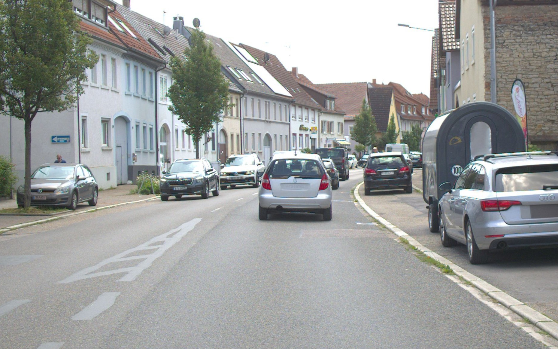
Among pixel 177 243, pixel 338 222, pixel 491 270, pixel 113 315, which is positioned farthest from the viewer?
pixel 338 222

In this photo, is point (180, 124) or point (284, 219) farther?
point (180, 124)

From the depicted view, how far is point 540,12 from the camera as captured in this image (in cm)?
3697

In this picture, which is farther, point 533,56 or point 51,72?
point 533,56

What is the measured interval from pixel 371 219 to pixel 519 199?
10.8 meters

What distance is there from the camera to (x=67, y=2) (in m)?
28.7

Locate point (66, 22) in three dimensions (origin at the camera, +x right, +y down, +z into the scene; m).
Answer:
(-5.99, -4.25, 28.98)

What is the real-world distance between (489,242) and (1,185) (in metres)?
23.6

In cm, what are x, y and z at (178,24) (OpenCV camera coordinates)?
(-760, -1126, 7763)

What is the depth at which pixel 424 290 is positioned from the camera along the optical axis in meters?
11.3

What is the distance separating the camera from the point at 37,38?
2909cm

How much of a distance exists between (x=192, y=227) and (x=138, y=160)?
3174 cm

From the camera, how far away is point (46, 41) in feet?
94.1

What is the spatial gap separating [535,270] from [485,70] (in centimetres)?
2663

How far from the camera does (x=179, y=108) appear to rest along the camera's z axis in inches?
2452

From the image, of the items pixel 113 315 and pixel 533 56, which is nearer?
pixel 113 315

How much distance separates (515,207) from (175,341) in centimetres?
634

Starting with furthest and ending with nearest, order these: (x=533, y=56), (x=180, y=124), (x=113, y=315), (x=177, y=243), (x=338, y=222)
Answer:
(x=180, y=124)
(x=533, y=56)
(x=338, y=222)
(x=177, y=243)
(x=113, y=315)

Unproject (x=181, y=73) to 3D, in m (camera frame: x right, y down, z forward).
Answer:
(-5.99, -6.15, 63.03)

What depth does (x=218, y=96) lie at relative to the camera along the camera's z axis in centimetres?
5431

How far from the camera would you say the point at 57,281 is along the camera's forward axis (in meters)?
12.6

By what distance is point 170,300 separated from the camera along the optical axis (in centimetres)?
1068

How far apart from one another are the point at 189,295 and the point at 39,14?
19562mm
